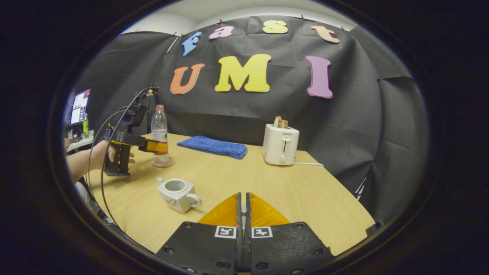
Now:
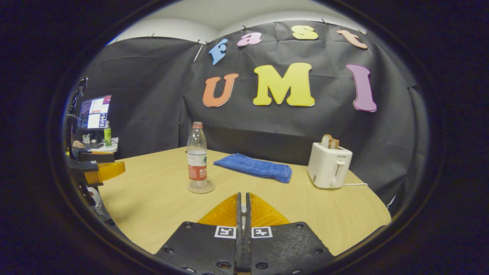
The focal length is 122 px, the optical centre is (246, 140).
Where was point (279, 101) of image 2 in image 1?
[237, 88]
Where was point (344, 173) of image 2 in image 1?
[293, 150]
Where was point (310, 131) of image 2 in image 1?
[265, 113]
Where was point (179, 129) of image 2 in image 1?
[148, 117]
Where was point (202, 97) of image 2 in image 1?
[169, 85]
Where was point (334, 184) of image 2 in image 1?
[283, 160]
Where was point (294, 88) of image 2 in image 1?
[252, 76]
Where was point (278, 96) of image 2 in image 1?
[237, 83]
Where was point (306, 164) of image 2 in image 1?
[261, 144]
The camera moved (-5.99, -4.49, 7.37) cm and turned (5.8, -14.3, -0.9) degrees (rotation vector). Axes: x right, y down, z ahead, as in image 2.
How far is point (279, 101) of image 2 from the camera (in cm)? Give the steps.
Match in image 1: (237, 88)
Lens distortion: too large to triangulate
Depth ≈ 62.6 cm
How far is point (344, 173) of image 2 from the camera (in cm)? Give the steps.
Match in image 1: (293, 150)
Lens distortion: too large to triangulate
Depth ≈ 31.5 cm
